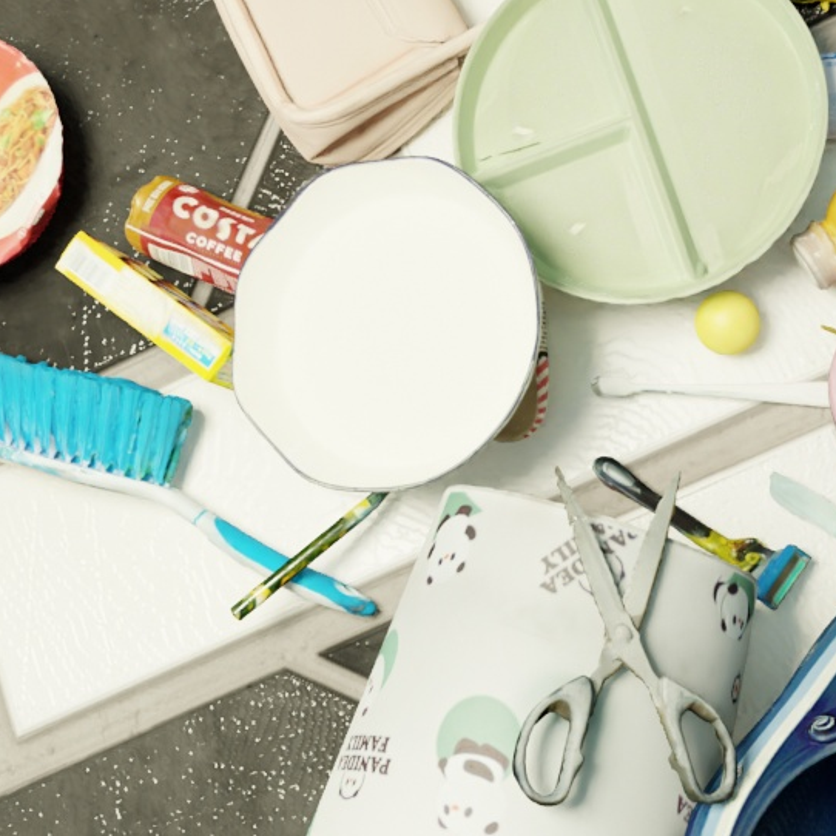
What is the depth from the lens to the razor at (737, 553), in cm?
86.1
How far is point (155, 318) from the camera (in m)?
0.92
